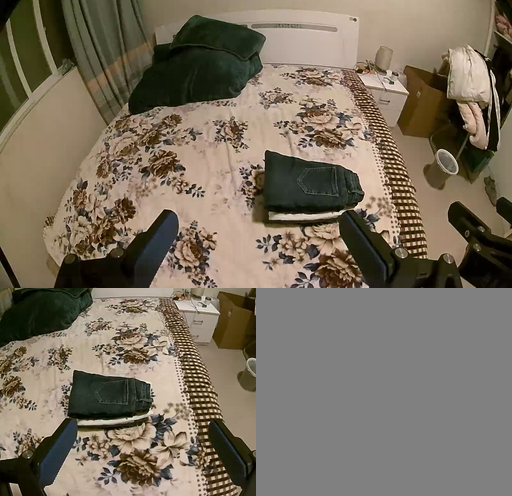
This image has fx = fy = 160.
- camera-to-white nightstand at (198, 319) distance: 131.8 cm
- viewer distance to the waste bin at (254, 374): 106.2 cm
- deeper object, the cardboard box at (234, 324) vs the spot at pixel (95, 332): the cardboard box at (234, 324)
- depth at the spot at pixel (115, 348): 90.0 cm
